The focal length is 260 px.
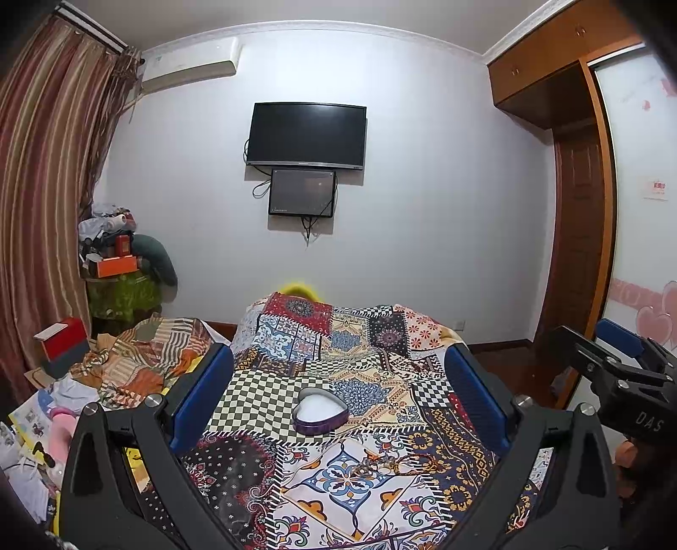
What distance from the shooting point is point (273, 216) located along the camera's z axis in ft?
5.190

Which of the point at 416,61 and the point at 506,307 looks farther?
the point at 506,307

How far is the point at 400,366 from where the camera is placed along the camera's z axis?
0.677 m

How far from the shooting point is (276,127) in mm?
1405

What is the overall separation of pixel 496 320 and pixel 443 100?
1.785 meters

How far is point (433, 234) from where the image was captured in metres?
1.674

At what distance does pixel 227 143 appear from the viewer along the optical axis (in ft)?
4.783

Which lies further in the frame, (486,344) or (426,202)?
(486,344)

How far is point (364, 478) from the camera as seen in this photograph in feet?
0.850

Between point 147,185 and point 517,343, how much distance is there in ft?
10.948

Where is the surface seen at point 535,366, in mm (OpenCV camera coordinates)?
(1609, 769, 1584)

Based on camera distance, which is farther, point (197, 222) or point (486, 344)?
point (486, 344)

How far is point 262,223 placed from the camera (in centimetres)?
158.5

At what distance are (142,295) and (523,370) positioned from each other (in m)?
2.796

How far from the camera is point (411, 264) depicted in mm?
1706

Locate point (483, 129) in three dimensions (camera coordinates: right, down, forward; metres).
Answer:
(1.109, -1.098, 1.545)

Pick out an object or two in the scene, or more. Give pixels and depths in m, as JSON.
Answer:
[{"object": "purple heart-shaped box", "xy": [320, 414], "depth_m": 0.413}, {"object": "TV", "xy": [307, 136], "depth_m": 1.432}, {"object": "cluttered stand", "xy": [118, 276], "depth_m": 1.119}, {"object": "patchwork bedspread", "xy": [339, 338], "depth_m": 0.883}]

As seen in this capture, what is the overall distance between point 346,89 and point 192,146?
44.23 inches
